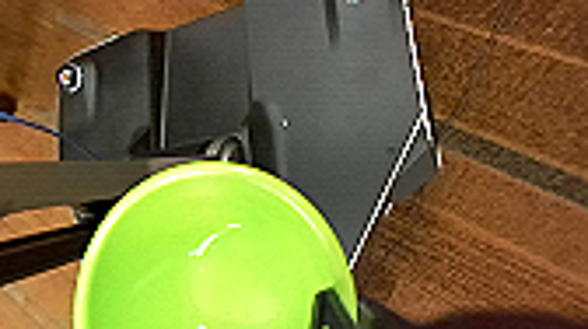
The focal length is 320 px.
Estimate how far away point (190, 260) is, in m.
0.168
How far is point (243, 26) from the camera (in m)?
0.518
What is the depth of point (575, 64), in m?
0.582
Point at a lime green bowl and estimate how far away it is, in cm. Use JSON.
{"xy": [215, 257], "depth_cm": 16.9}
